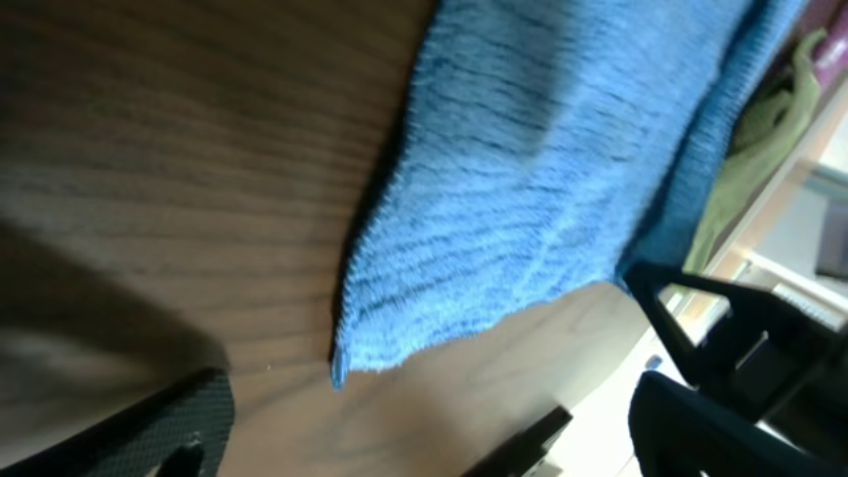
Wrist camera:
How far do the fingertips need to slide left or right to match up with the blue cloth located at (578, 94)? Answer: Maybe 4.9 cm to the right.
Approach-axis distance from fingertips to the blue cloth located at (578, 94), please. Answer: Approximately 7.2 cm.
